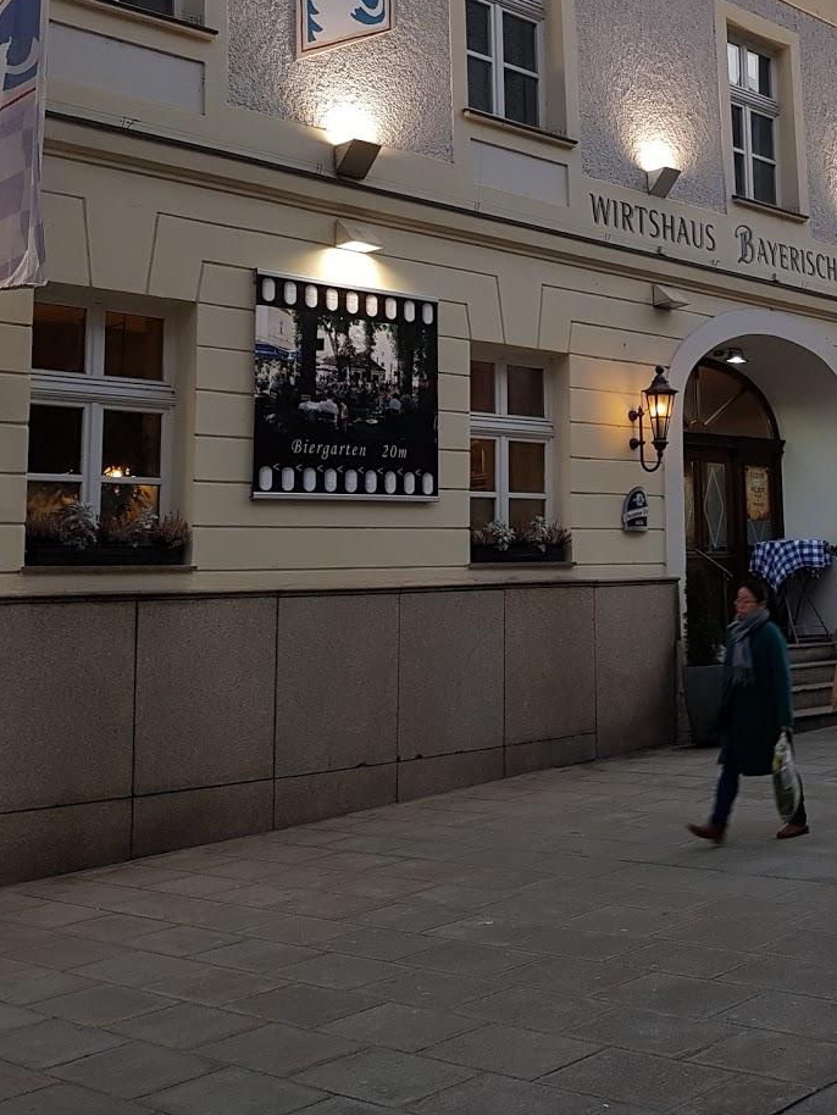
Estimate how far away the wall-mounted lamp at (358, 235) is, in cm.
1080.5
